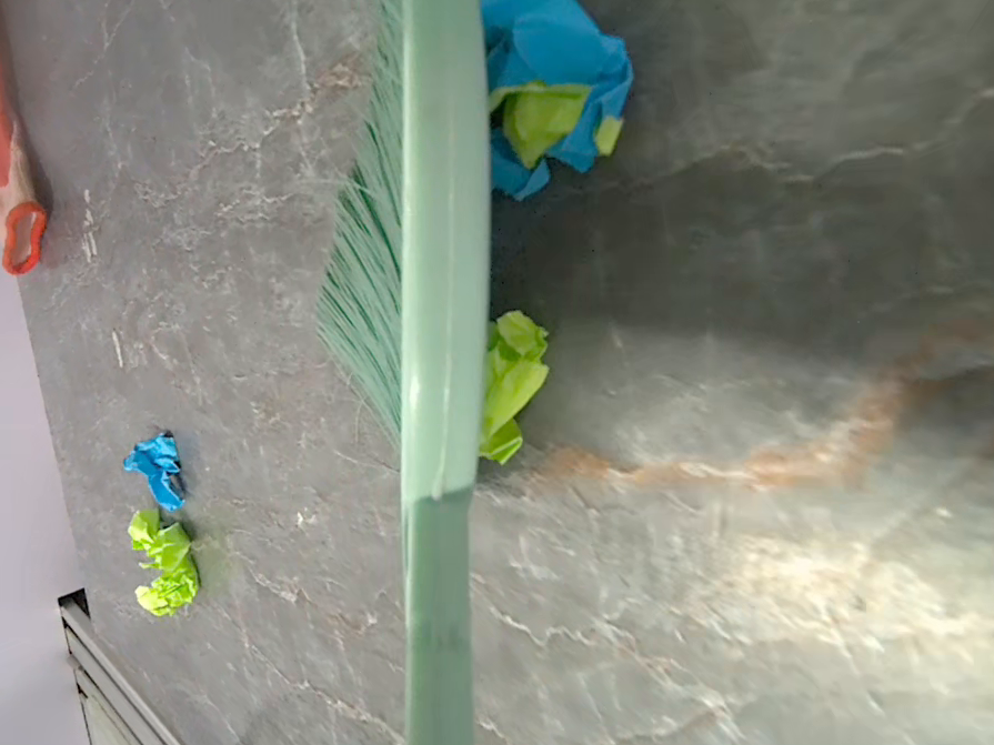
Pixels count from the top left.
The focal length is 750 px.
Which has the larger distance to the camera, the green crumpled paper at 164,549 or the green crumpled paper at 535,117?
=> The green crumpled paper at 164,549.
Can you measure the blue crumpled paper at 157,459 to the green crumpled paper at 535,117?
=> About 27.4 centimeters.
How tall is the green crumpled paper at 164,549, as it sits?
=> About 1.9 centimeters.
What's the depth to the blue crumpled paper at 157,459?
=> About 34.8 centimeters.
